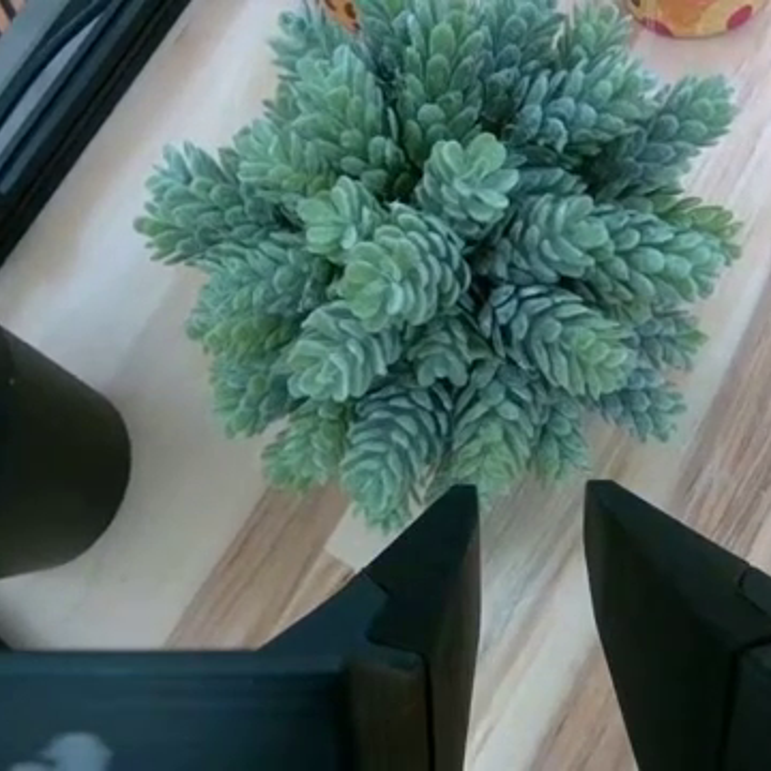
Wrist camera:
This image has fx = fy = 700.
**Hey, is the hand aimed at the small spiky green plant to within about 2 cm? Answer yes or no.**
no

**What's the distance from my viewpoint to the small spiky green plant?**
14.2 cm

